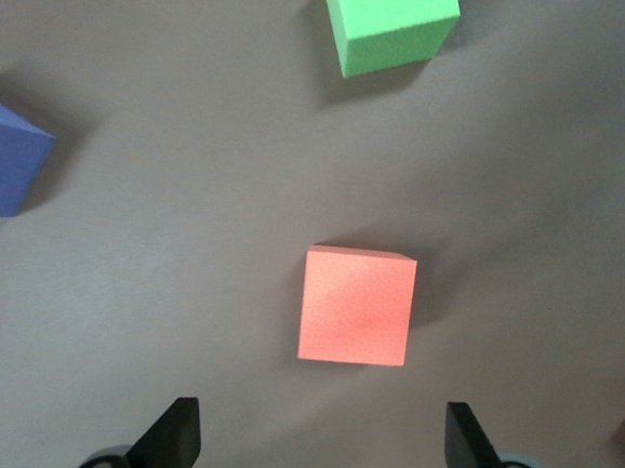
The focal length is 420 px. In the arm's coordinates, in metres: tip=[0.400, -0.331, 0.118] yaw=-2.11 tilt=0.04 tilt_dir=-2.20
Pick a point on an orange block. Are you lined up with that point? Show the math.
Orange block: pixel (357, 306)
Spot straight below the gripper: (326, 337)
Offset right in the image ≈ 0.019 m
Offset up in the image ≈ 0.033 m
Image right, in the arm's axes = (cos(yaw), sin(yaw)) = (cos(-2.11), sin(-2.11)) = (-0.513, -0.858)
Image up, in the arm's axes = (-sin(yaw), cos(yaw)) = (0.858, -0.513)
Move = offset right × image right + offset up × image up = 0.019 × (-0.513, -0.858) + 0.033 × (0.858, -0.513) = (0.019, -0.033) m
Target = tip + move = (0.400, -0.331) + (0.019, -0.033) = (0.419, -0.364) m
Length of the move = √(0.019² + (-0.033)²) = 0.038 m
Lined up (within 0.02 m)? 0.038 ≥ 0.02, so no
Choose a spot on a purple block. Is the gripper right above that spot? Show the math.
Purple block: pixel (16, 157)
Spot straight below the gripper: (326, 337)
Offset right in the image ≈ -0.178 m
Offset up in the image ≈ 0.121 m
Image right, in the arm's axes = (cos(yaw), sin(yaw)) = (cos(-2.11), sin(-2.11)) = (-0.513, -0.858)
Image up, in the arm's axes = (-sin(yaw), cos(yaw)) = (0.858, -0.513)
Move = offset right × image right + offset up × image up = -0.178 × (-0.513, -0.858) + 0.121 × (0.858, -0.513) = (0.195, 0.091) m
Target = tip + move = (0.400, -0.331) + (0.195, 0.091) = (0.595, -0.240) m
Length of the move = √(0.195² + 0.091²) = 0.215 m
Lined up (within 0.02 m)? 0.215 ≥ 0.02, so no
